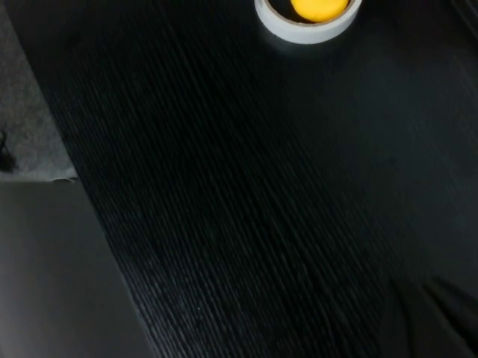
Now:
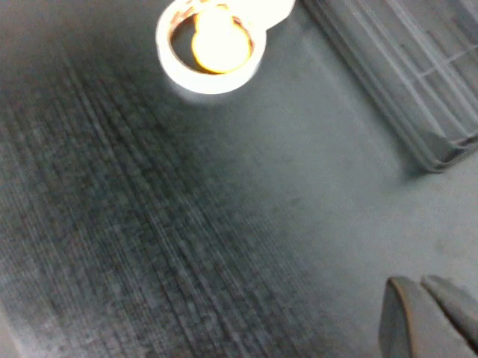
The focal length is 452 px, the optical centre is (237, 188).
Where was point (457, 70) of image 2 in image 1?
out of view
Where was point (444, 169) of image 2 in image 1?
out of view
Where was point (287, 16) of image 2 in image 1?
out of view
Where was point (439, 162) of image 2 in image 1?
out of view
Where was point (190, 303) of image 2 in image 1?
[282, 254]
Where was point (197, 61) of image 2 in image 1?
[293, 10]
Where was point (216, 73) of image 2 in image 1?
[311, 22]
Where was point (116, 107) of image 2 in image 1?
[212, 60]
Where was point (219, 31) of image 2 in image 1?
out of view
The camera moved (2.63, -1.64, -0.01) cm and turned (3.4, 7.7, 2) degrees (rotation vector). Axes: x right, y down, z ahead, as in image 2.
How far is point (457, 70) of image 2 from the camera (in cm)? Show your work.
Same point in image 1: out of view, so can't triangulate
Estimated depth: about 44.5 cm
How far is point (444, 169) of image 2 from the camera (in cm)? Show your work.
Same point in image 1: out of view, so can't triangulate
Estimated depth: about 41.8 cm
